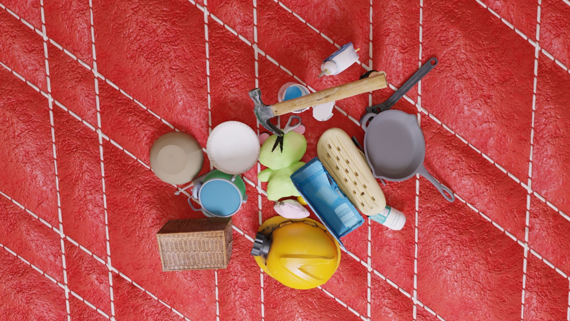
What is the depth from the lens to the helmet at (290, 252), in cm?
112.0
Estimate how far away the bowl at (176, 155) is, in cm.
113.2
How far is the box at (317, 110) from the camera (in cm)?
106.5
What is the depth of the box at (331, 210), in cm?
103.6
